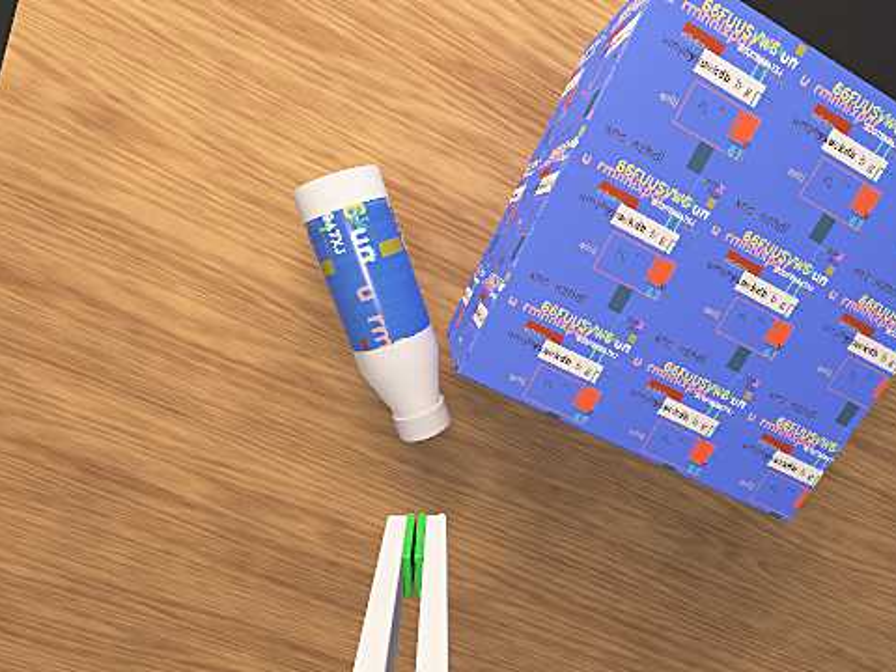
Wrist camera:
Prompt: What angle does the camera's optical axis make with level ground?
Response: About 76°.

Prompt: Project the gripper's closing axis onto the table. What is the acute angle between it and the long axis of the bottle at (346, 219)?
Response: About 74°.

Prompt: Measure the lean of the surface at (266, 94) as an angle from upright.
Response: About 90°.

